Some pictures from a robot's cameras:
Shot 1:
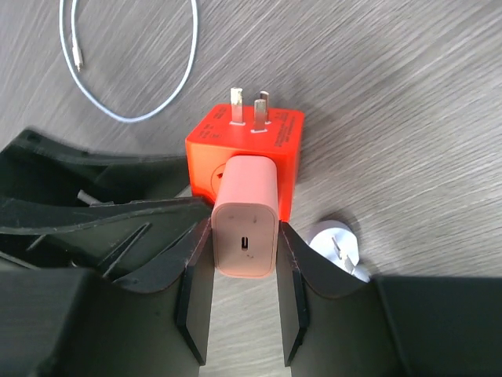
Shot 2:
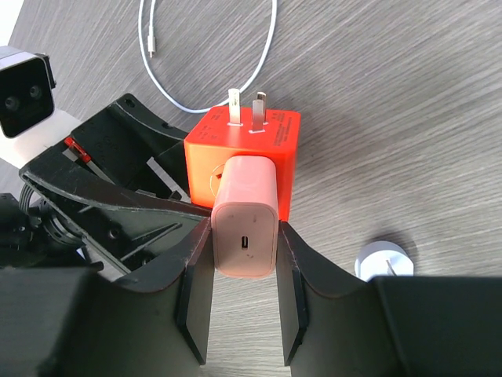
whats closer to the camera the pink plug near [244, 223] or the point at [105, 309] The nearer one is the point at [105, 309].
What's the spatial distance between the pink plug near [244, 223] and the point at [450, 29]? About 6.3 inches, straight-line.
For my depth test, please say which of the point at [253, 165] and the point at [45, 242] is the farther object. the point at [45, 242]
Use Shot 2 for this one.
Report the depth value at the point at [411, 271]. About 7.6 inches from the camera.
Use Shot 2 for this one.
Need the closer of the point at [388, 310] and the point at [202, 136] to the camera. The point at [388, 310] is closest.
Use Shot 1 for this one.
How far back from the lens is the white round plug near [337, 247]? Approximately 8.1 inches.
